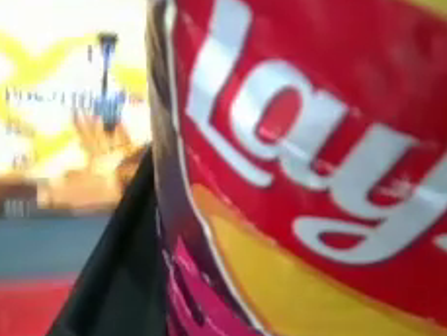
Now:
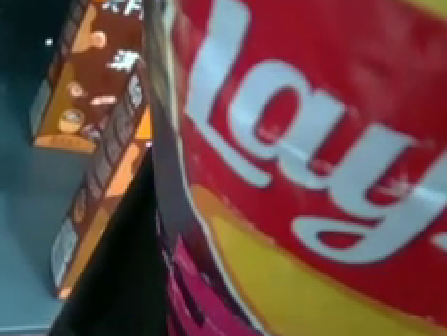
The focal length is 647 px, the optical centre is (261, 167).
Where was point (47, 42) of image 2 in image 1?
out of view
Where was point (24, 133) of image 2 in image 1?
hidden
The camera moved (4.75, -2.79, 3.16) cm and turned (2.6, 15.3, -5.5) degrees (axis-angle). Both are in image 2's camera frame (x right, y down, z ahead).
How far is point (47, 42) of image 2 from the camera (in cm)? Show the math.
Match in image 1: out of view, so can't triangulate
Depth by eye ≈ 57.0 cm
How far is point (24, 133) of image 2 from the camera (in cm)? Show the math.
Match in image 1: hidden, so can't triangulate
Depth by eye ≈ 51.5 cm
